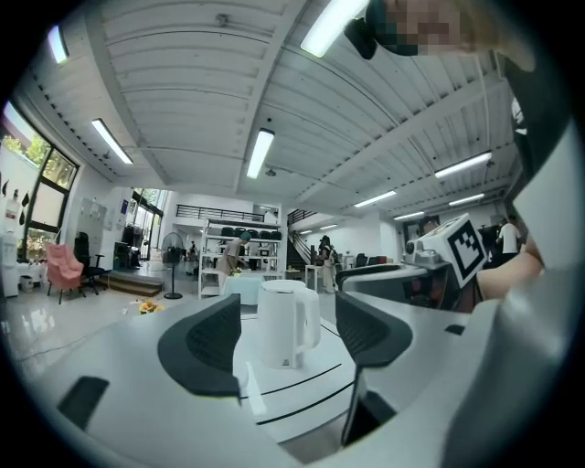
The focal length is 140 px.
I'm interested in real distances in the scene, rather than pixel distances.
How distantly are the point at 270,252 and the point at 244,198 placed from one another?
1616 mm

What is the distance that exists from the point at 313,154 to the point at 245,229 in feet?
7.213

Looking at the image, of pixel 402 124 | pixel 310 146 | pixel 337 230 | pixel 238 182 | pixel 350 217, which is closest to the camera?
pixel 402 124

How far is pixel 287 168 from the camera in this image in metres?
2.727

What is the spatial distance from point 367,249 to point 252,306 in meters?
4.130

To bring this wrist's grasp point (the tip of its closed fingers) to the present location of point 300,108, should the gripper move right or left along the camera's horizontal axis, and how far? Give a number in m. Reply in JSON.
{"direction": "right", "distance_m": 0.113}

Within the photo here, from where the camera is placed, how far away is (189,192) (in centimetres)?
303.8

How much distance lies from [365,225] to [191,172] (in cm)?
552.3

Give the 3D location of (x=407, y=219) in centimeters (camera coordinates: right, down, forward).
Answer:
(451.7, -38.8, 440.1)

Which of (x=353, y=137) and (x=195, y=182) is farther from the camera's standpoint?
(x=195, y=182)

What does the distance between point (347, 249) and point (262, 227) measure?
11.038 ft

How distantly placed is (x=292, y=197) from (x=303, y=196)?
442 mm

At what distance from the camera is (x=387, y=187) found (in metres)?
3.176

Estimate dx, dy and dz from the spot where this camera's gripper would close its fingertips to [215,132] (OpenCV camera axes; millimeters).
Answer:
(-1145, -1532, 1557)

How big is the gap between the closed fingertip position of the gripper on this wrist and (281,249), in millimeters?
3622

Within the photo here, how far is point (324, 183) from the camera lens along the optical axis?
10.116 feet

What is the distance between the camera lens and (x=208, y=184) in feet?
10.527

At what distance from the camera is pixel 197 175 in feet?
9.243

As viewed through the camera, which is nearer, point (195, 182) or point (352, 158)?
point (352, 158)

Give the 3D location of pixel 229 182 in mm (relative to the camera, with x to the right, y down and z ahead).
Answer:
(-1533, -1201, 3213)

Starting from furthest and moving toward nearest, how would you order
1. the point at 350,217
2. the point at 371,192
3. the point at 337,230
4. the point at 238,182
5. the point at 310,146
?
the point at 337,230 → the point at 350,217 → the point at 371,192 → the point at 238,182 → the point at 310,146

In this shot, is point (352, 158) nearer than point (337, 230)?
Yes

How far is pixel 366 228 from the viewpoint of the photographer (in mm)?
4604

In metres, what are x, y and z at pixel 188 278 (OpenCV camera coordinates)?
(-2.833, 1.353, 3.206)

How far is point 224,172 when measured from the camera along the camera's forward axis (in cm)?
275.1

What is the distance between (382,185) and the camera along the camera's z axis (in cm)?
306.6

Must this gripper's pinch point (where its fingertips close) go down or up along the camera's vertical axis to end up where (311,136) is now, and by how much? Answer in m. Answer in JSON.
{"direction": "up", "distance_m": 1.488}
